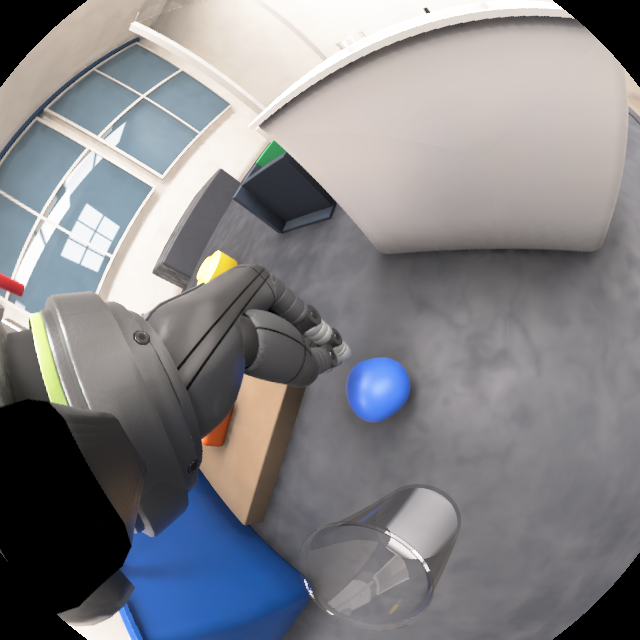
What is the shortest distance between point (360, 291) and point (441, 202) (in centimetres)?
12.5

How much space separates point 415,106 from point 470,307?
0.149m

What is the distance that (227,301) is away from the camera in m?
0.074

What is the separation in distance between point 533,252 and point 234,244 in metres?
0.598

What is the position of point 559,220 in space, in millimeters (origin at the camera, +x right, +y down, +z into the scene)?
(168, -70, 95)

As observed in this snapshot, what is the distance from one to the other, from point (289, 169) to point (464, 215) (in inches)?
9.14

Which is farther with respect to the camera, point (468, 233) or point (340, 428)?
point (340, 428)

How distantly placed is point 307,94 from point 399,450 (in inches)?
9.73

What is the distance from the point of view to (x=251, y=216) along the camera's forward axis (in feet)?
1.866

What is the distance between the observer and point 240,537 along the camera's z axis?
0.585ft

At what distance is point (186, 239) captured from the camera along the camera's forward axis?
785 millimetres

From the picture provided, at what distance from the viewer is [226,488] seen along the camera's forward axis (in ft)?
0.727

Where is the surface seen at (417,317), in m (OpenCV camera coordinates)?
(0.084, -0.002, 0.193)

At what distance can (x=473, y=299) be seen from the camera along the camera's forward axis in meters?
0.165

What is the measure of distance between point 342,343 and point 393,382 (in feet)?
0.148

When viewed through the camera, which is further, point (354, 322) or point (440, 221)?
point (354, 322)

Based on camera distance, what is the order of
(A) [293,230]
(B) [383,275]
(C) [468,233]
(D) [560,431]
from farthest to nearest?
1. (A) [293,230]
2. (B) [383,275]
3. (C) [468,233]
4. (D) [560,431]

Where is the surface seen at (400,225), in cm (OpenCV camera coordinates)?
(6.8, -8.0, 18.3)

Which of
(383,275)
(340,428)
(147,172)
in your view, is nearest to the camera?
(340,428)

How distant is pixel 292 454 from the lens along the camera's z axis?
0.220 meters

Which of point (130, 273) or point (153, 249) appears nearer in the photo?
point (130, 273)

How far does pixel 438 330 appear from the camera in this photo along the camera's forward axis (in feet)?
0.580

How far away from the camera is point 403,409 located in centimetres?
17.1
